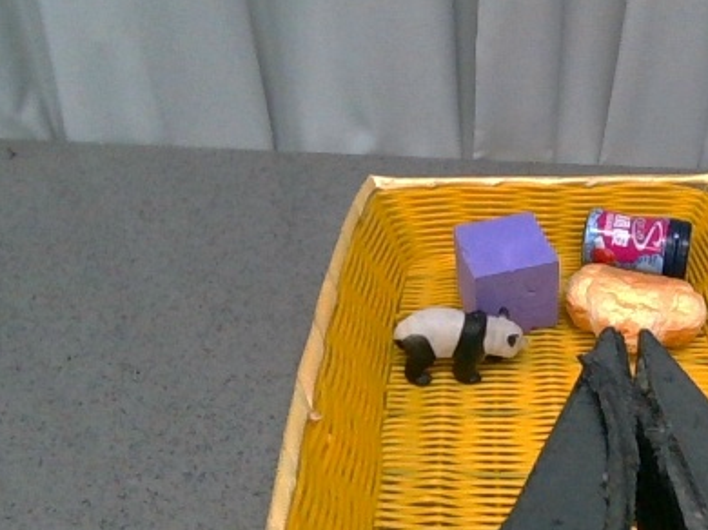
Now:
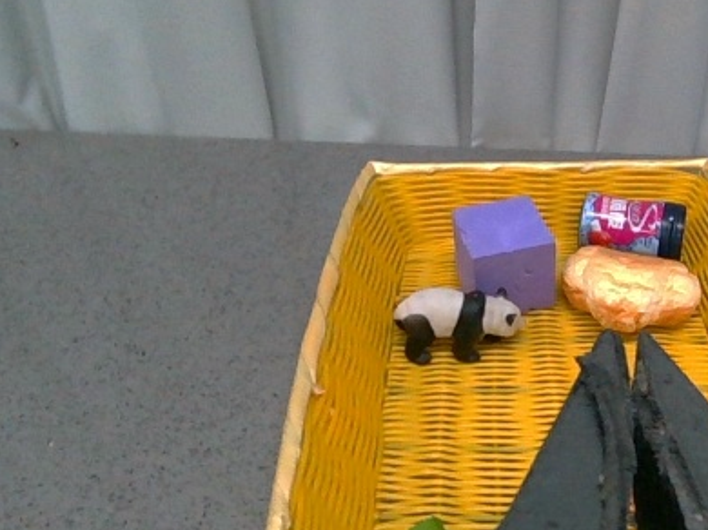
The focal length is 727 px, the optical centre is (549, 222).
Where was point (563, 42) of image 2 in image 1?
[567, 54]
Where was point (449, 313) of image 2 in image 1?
[450, 333]
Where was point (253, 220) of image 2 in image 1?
[251, 234]
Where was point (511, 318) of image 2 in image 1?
[512, 339]
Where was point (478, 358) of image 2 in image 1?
[479, 379]
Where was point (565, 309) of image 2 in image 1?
[568, 328]
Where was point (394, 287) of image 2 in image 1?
[394, 305]
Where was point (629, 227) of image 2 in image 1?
[633, 245]
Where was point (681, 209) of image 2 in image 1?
[686, 226]
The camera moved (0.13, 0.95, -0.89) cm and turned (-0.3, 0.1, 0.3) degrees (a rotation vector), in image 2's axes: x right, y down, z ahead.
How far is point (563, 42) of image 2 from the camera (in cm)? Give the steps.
Match in image 1: (567, 54)
Lens distortion: small
Corrected for the turn = (567, 54) rotated by (0.3, -0.1, -0.3) degrees = (565, 50)
Shift in y = 50 - 42 = 8 px, too small to triangulate
Depth ≈ 67.1 cm
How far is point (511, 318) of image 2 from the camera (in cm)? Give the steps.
Match in image 1: (512, 339)
Lens distortion: small
Corrected for the turn = (512, 339) rotated by (0.3, -0.1, -0.3) degrees = (511, 335)
Shift in y = 335 - 318 = 17 px
Pixels from centre = 335 - 222 = 113 px
Depth = (focal length * move down - pixels from centre * move ahead) / shift = (727 * 0.95 - 113 * (-0.89)) / 17 = (690.65 - (-100.57)) / 17 = 791.22 / 17 = 46.5 cm
